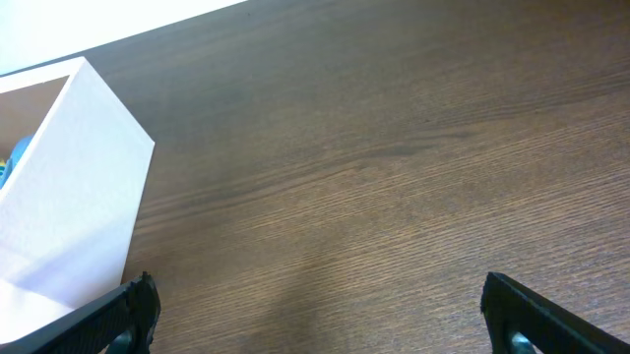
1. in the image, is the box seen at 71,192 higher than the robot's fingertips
yes
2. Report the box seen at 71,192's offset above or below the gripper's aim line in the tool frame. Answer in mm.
down by 28
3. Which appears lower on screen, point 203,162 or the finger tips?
the finger tips
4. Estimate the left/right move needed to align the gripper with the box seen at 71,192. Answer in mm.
left by 165
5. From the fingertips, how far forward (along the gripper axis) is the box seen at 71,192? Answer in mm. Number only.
118
